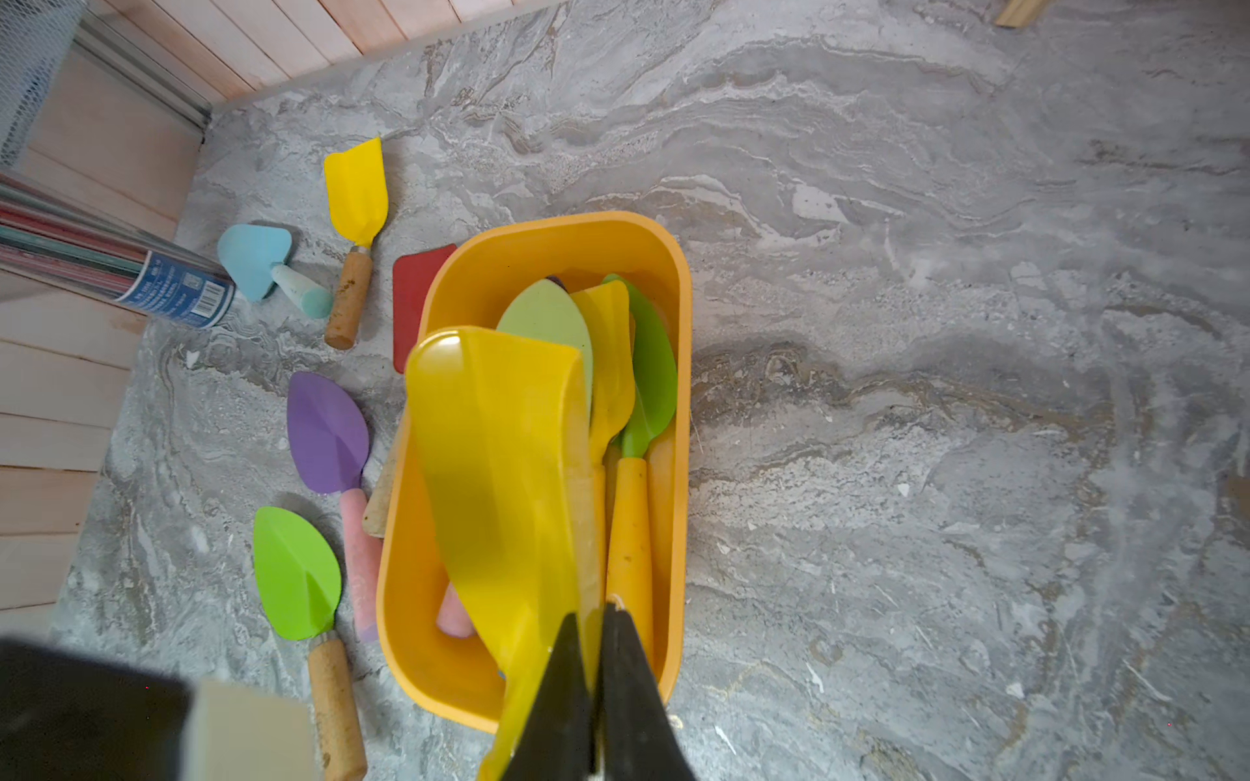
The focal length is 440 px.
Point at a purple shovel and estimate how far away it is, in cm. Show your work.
Position in the image: (327, 432)
Edge pixels: (316, 374), (367, 641)
Size in pixels = sqrt((367 - 316)^2 + (641 - 374)^2) = 272 px
Physical size: about 20.3 cm
Distance = focal length * physical size / size in pixels = 440 * 20.3 / 272 = 32.8 cm
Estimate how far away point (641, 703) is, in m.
0.067
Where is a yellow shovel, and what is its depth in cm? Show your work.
Position in the image: (353, 169)
Edge pixels: (356, 146), (356, 338)
Size in pixels = 338 - 146 = 192 px
Physical size: about 17.6 cm
Distance = focal length * physical size / size in pixels = 440 * 17.6 / 192 = 40.3 cm
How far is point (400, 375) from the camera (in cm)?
35.9
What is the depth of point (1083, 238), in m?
0.223
